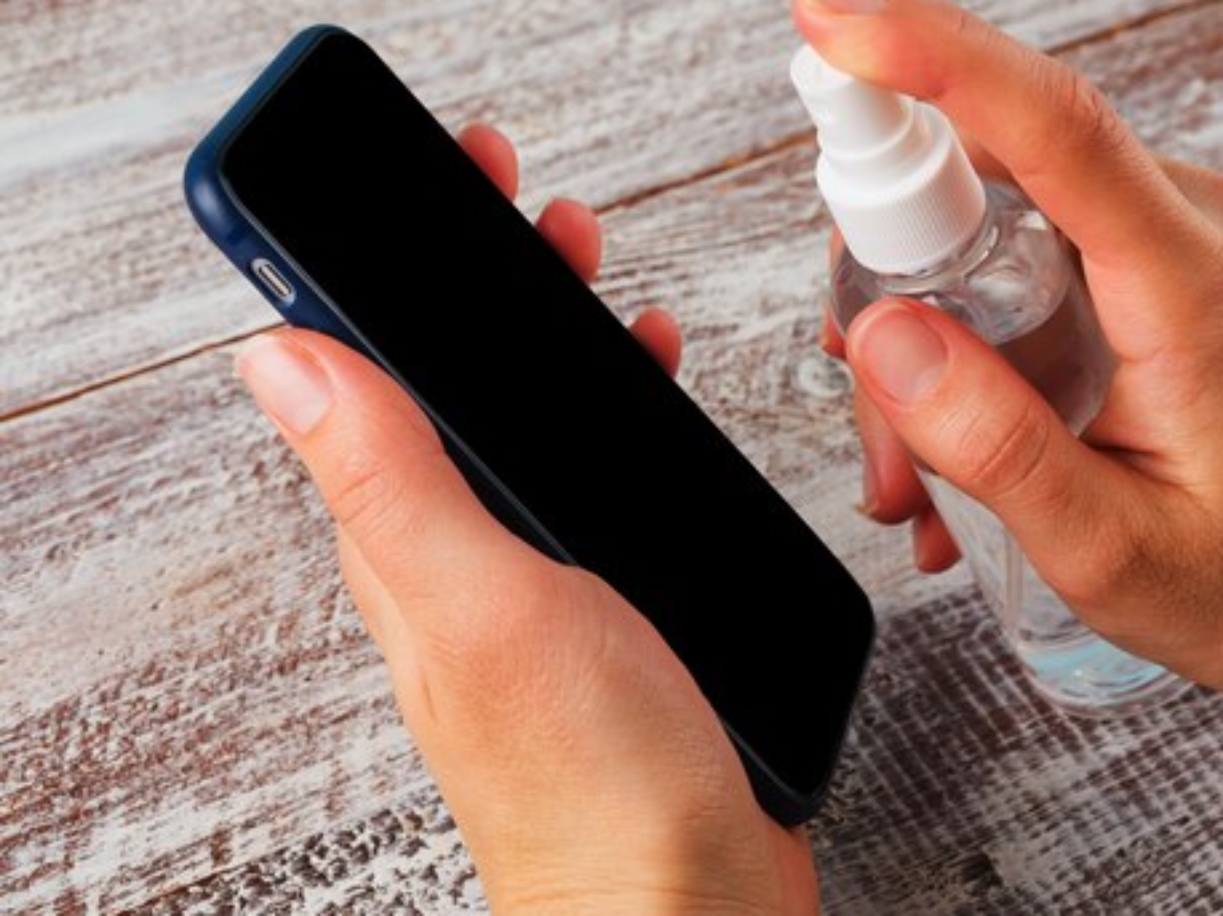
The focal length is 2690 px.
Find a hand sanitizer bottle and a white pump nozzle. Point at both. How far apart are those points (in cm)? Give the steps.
Hand sanitizer bottle: at (1000, 303), depth ≈ 46.0 cm
White pump nozzle: at (887, 172), depth ≈ 41.9 cm
Gap in the image plane ≈ 2.8 cm
Depth gap = 46.0 - 41.9 = 4.1 cm
Total distance = sqrt(gap in the image plane^2 + depth gap^2) = sqrt(2.8^2 + 4.1^2) = 5.0 cm
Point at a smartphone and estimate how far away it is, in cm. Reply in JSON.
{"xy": [538, 391], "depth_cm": 47.9}
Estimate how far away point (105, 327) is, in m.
0.58
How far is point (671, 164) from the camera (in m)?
0.61
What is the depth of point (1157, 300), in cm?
44.4
